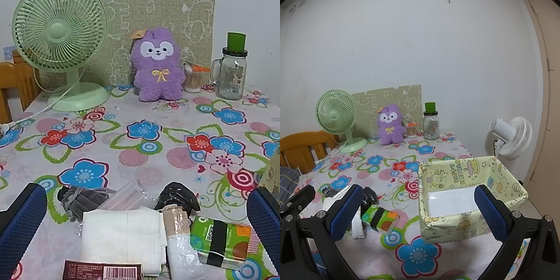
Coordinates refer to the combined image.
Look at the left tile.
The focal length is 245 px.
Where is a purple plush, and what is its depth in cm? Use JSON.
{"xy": [157, 64], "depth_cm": 63.6}
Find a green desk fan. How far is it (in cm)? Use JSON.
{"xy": [60, 45], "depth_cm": 49.0}
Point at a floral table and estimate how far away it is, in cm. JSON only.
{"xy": [143, 132], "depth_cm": 51.0}
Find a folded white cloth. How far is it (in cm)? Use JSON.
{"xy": [122, 236], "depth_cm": 22.9}
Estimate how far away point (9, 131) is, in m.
0.503
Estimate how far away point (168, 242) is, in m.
0.234
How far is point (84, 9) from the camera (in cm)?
47.7
